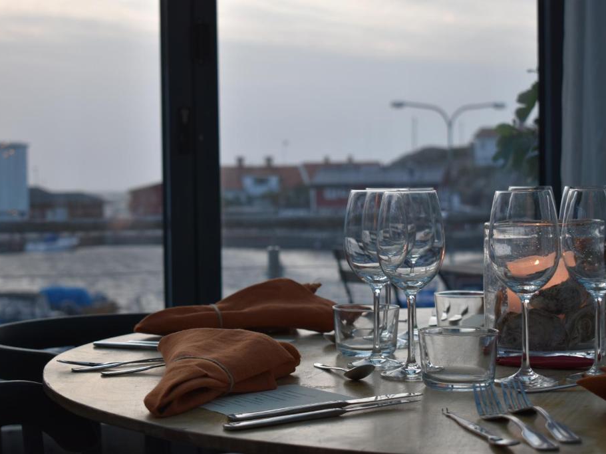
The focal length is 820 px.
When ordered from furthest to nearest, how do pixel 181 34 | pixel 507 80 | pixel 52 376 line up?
pixel 507 80 > pixel 181 34 > pixel 52 376

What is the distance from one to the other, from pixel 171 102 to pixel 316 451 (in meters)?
1.98

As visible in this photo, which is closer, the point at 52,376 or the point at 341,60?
the point at 52,376

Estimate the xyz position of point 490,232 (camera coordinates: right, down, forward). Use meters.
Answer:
(0.24, 0.01, 1.04)

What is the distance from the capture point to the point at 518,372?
109cm

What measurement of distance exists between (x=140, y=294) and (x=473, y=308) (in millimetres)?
1632

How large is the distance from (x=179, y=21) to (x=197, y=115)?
30cm

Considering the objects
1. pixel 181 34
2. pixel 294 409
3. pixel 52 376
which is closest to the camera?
pixel 294 409

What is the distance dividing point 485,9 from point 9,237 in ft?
6.29

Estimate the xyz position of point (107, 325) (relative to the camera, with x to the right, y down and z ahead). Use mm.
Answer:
(-439, 221, 1842)

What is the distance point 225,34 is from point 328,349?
1.72 m

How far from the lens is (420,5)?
9.95 ft

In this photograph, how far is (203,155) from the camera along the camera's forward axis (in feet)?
8.79

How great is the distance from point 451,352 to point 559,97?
2.26 m

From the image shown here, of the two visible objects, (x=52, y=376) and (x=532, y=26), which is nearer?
(x=52, y=376)

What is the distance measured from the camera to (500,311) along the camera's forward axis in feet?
4.02

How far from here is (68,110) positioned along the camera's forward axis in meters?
2.75

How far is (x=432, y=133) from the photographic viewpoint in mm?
3010

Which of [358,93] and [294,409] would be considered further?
[358,93]

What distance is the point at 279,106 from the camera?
2.95m

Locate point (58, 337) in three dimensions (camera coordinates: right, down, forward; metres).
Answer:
(-0.54, 0.24, 1.80)

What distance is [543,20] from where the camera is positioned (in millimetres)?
3041

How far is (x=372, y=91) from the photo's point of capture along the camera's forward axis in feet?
9.90
